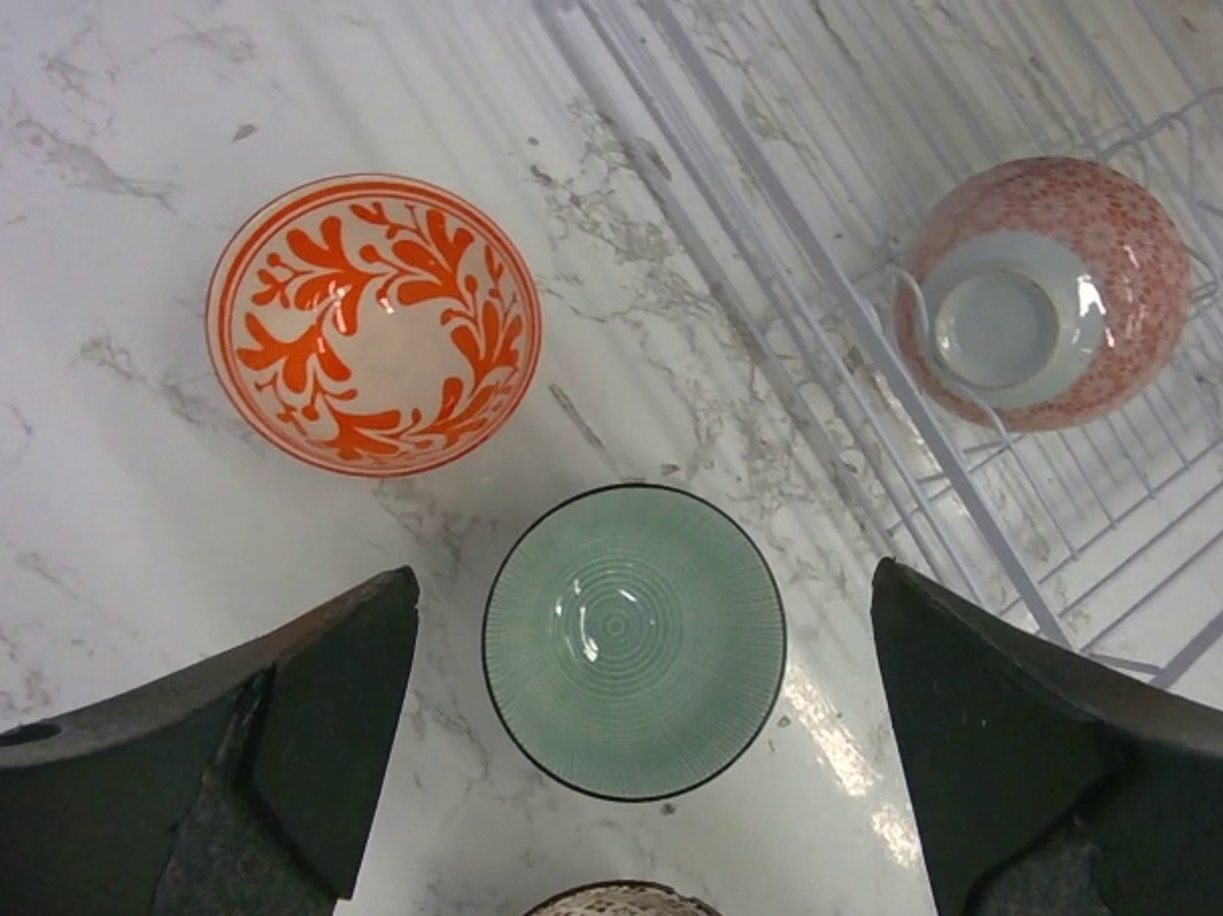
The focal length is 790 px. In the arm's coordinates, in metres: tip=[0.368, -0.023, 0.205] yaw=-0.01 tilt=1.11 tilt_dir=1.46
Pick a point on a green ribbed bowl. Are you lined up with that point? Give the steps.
Green ribbed bowl: at (632, 626)
Spot straight below the gripper: (563, 626)
Offset right in the picture ≈ 0.029 m
Offset up in the picture ≈ 0.000 m
Picture right, in the arm's axes = (cos(yaw), sin(yaw)) = (cos(-0.01), sin(-0.01)) = (1.000, -0.010)
Picture up, in the arm's axes = (-sin(yaw), cos(yaw)) = (0.010, 1.000)
Move = offset right × picture right + offset up × picture up = 0.029 × (1.000, -0.010) + 0.000 × (0.010, 1.000) = (0.029, 0.000) m
New position = tip + move = (0.368, -0.023) + (0.029, 0.000) = (0.397, -0.023) m
Distance to move = √(0.029² + 0.000²) = 0.029 m
Lined up (within 0.02 m)? 0.029 ≥ 0.02, so no
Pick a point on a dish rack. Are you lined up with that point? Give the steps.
Dish rack: at (798, 132)
Spot straight below the gripper: (563, 626)
Offset right in the picture ≈ 0.117 m
Offset up in the picture ≈ 0.255 m
Picture right, in the arm's axes = (cos(yaw), sin(yaw)) = (cos(-0.01), sin(-0.01)) = (1.000, -0.010)
Picture up, in the arm's axes = (-sin(yaw), cos(yaw)) = (0.010, 1.000)
Move = offset right × picture right + offset up × picture up = 0.117 × (1.000, -0.010) + 0.255 × (0.010, 1.000) = (0.120, 0.254) m
New position = tip + move = (0.368, -0.023) + (0.120, 0.254) = (0.488, 0.231) m
Distance to move = √(0.120² + 0.254²) = 0.281 m
Lined up (within 0.02 m)? 0.281 ≥ 0.02, so no
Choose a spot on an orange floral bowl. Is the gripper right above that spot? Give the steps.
Orange floral bowl: at (372, 311)
Spot straight below the gripper: (563, 626)
Offset right in the picture ≈ -0.082 m
Offset up in the picture ≈ 0.126 m
Picture right, in the arm's axes = (cos(yaw), sin(yaw)) = (cos(-0.01), sin(-0.01)) = (1.000, -0.010)
Picture up, in the arm's axes = (-sin(yaw), cos(yaw)) = (0.010, 1.000)
Move = offset right × picture right + offset up × picture up = -0.082 × (1.000, -0.010) + 0.126 × (0.010, 1.000) = (-0.081, 0.127) m
New position = tip + move = (0.368, -0.023) + (-0.081, 0.127) = (0.287, 0.104) m
Distance to move = √((-0.081)² + 0.127²) = 0.151 m
Lined up (within 0.02 m)? 0.151 ≥ 0.02, so no
